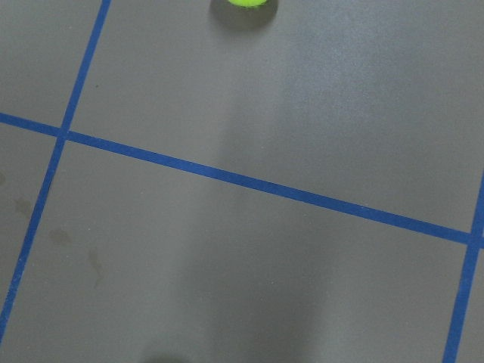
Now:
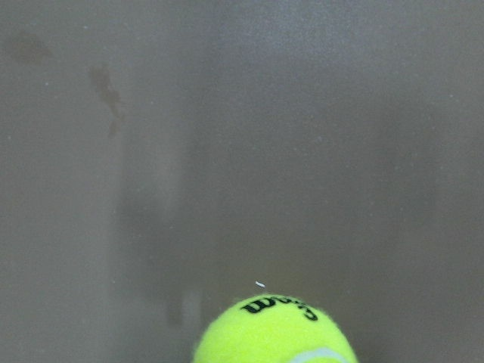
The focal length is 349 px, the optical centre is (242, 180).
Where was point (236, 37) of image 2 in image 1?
[174, 247]
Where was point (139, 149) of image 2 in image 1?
[120, 303]
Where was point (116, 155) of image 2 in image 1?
[108, 305]
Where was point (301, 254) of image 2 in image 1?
out of view
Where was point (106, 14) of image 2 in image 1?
[111, 230]
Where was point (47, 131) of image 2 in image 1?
[75, 289]
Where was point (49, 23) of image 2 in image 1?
[83, 232]
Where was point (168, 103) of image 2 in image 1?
[137, 279]
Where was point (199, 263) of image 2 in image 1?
out of view
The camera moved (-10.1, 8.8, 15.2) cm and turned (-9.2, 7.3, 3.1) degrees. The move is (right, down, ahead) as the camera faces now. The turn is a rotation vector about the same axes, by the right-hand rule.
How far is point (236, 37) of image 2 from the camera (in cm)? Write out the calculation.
In image 1: (174, 247)
Lens distortion: small
Corrected for the turn = (174, 247) rotated by (9.2, -7.3, -3.1) degrees = (130, 196)
Disparity in y = 196 - 37 = 159 px
Pixels from centre = 196 - 180 = 16 px
Depth = (focal length * move down - pixels from centre * move ahead) / disparity = (349 * 8.8 - 16 * 15.2) / 159 = (3071.2 - 243.2) / 159 = 2828 / 159 = 17.8 cm
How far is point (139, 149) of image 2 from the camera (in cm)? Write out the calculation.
In image 1: (120, 303)
Lens distortion: small
Corrected for the turn = (120, 303) rotated by (9.2, -7.3, -3.1) degrees = (80, 255)
Disparity in y = 255 - 149 = 106 px
Pixels from centre = 255 - 180 = 75 px
Depth = (focal length * move down - pixels from centre * move ahead) / disparity = (349 * 8.8 - 75 * 15.2) / 106 = (3071.2 - 1140) / 106 = 1931.2 / 106 = 18.2 cm
